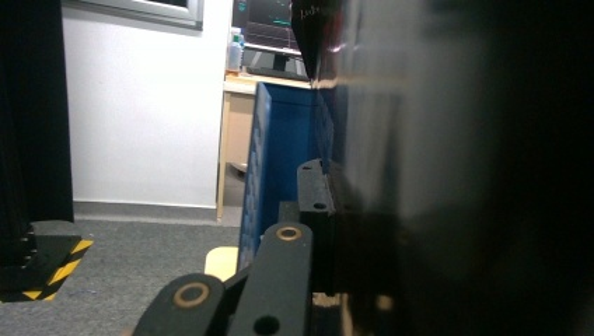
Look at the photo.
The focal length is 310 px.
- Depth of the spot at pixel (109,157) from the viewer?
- approx. 136.7 centimeters
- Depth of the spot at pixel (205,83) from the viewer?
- approx. 132.8 centimeters
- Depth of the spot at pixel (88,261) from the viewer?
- approx. 118.8 centimeters
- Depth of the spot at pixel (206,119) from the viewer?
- approx. 138.9 centimeters
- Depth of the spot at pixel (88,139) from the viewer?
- approx. 132.0 centimeters
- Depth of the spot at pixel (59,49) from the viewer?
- approx. 100.5 centimeters
